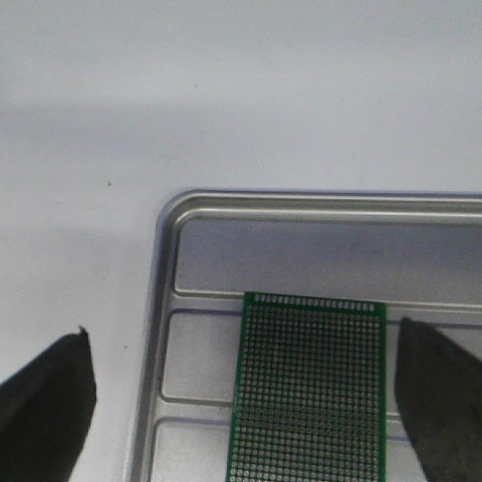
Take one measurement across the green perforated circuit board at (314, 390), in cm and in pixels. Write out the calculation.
Actual size ~ 6.0 cm
Opposite edges: (235, 386), (383, 395)
Size in pixels = sqrt((383 - 235)**2 + (395 - 386)**2) = 148 px
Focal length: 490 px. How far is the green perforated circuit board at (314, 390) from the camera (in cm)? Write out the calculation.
Distance from the camera = focal length * actual size / size in pixels = 490 * 6.0 / 148 = 19.9 cm
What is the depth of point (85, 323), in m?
0.226
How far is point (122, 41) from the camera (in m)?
0.282
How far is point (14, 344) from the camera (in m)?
0.226
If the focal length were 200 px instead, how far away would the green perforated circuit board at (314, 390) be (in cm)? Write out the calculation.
Distance from the camera = focal length * actual size / size in pixels = 200 * 6.0 / 148 = 8.1 cm
